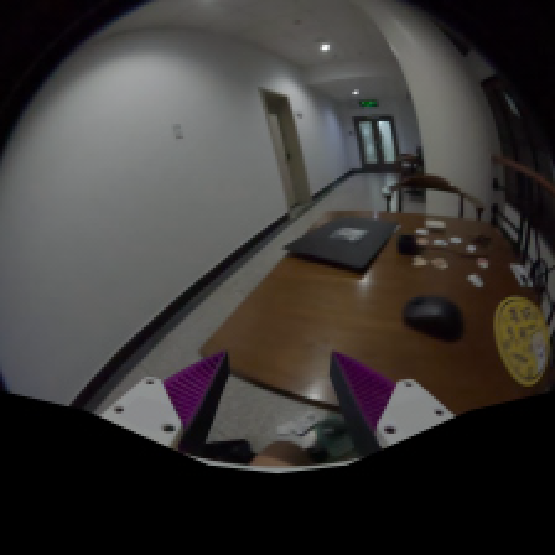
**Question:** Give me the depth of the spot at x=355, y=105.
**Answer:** The camera depth at the spot at x=355, y=105 is 4575 mm.

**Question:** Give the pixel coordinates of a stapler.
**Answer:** The camera can't see the stapler from here.

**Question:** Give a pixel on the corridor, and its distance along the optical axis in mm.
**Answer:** x=335, y=112, 4610 mm

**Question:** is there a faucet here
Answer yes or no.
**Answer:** No

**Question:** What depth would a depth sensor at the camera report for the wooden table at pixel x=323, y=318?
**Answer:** The estimated depth of the wooden table at pixel x=323, y=318 from the camera is 350 mm.

